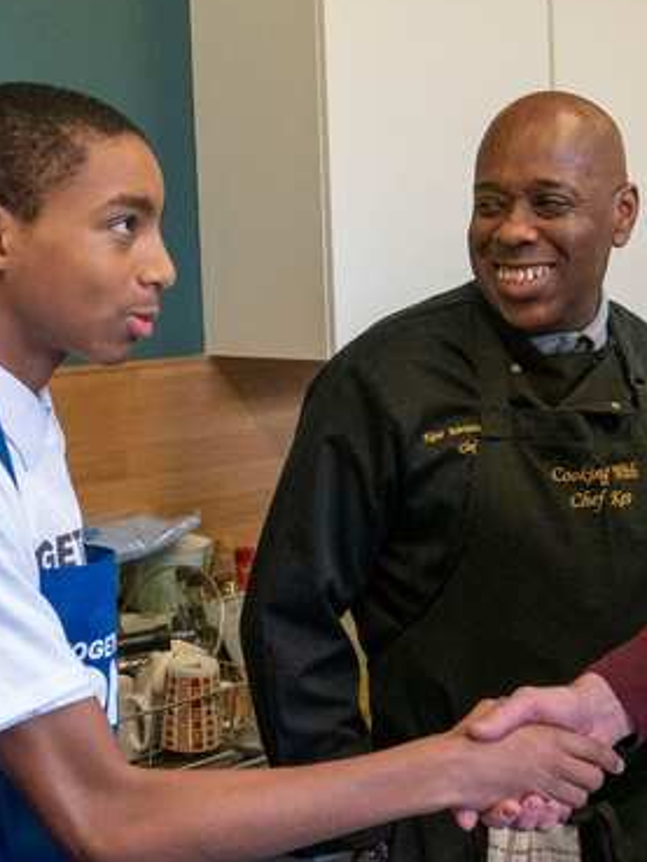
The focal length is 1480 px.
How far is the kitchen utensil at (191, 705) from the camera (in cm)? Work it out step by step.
Edge pixels: (196, 644), (190, 755)
True size ≈ 14.7 cm
Apparent size = √((196 − 190)² + (755 − 644)²) = 111 px
Distance from the camera = focal length × true size ÷ apparent size = 1480 × 14.7 ÷ 111 = 196.0 cm
